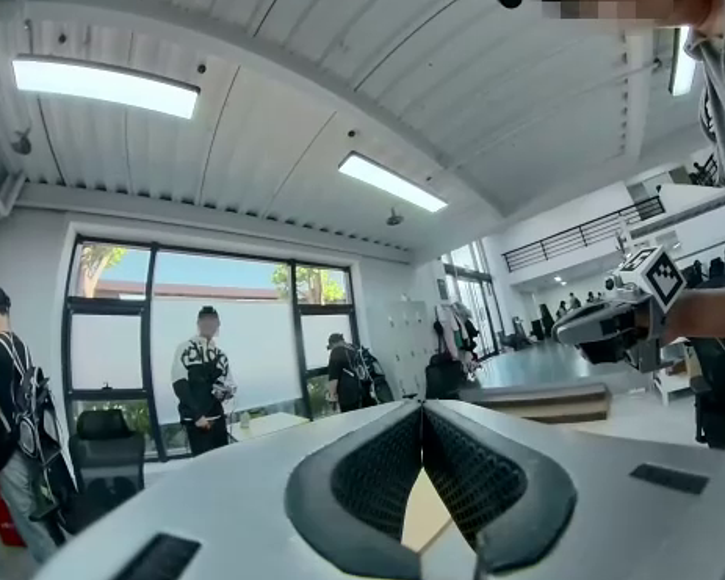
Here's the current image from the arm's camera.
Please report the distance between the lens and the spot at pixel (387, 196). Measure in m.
2.66 metres
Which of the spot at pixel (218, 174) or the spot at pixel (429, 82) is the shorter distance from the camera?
the spot at pixel (429, 82)
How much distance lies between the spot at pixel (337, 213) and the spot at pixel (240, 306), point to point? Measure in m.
1.65 metres
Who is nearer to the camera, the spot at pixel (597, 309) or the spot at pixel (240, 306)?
the spot at pixel (597, 309)
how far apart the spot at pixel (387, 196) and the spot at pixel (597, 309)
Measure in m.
2.69 metres
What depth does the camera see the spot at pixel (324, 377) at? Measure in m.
3.21 metres
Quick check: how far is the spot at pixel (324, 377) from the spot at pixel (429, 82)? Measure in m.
3.41 metres
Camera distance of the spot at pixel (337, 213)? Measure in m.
2.94 metres
